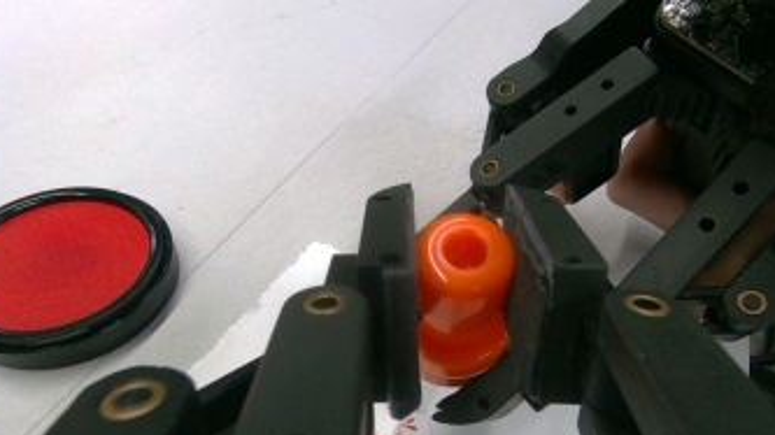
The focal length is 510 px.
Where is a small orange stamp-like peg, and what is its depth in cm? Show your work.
Pixel: (466, 261)
Edges: (465, 215), (465, 378)
Size in pixels = 378 − 215 = 163 px
Physical size ≈ 3.5 cm
Distance from the camera = focal length × physical size / size in pixels = 510 × 3.5 / 163 = 11.0 cm
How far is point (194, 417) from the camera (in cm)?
6.3
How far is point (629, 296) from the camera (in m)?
0.077
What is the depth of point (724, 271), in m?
0.106
